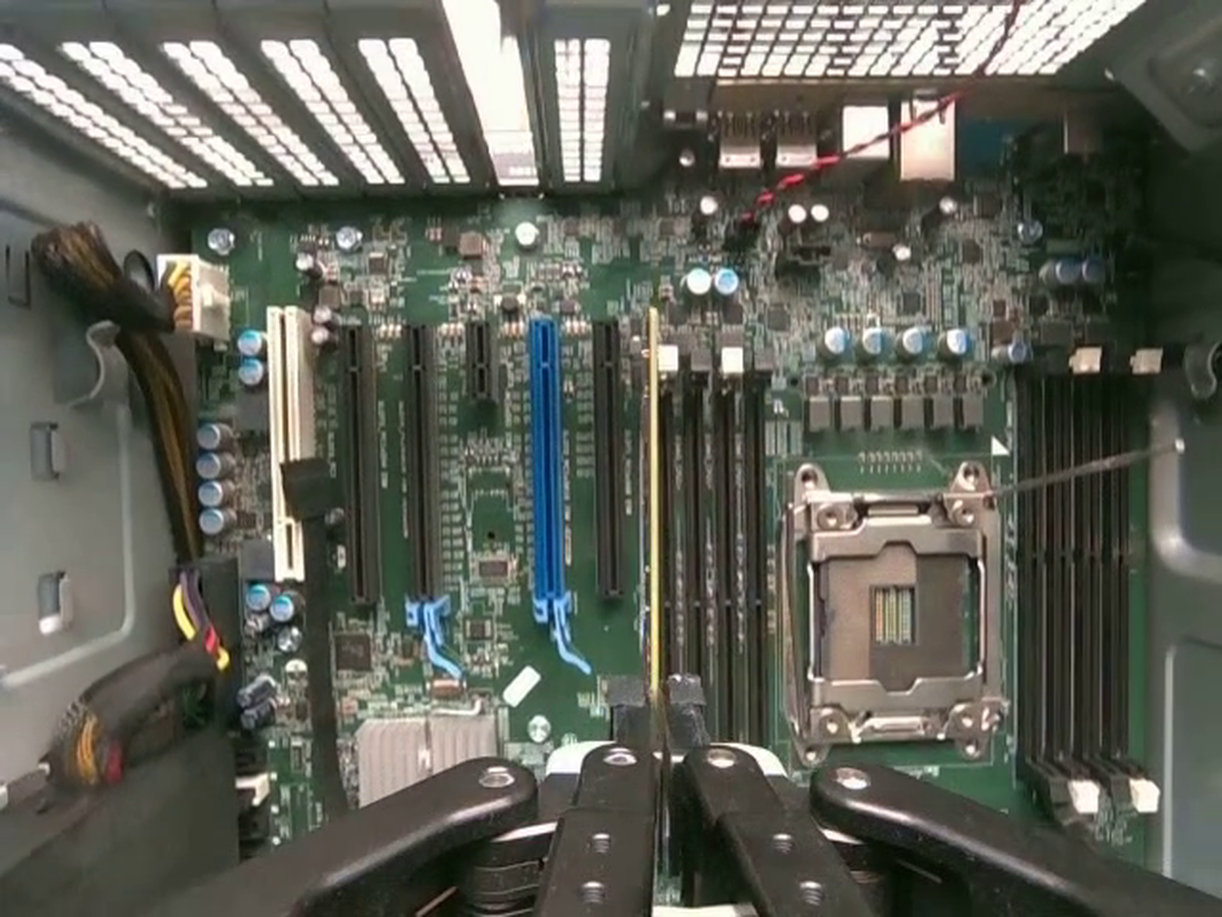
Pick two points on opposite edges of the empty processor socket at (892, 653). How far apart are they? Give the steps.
True size ≈ 8.3 cm
Endpoints: (891, 496), (894, 741)
Size in the image = √((894 − 891)² + (741 − 496)²) = 245 px
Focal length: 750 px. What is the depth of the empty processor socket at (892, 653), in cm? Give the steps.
Depth = focal length × true size / size in the image = 750 × 8.3 / 245 = 25.4 cm
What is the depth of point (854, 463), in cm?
25.4
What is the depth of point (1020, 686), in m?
0.257
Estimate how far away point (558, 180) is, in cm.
23.7
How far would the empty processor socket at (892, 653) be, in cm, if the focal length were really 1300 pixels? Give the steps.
Depth = focal length × true size / size in the image = 1300 × 8.3 / 245 = 44.0 cm
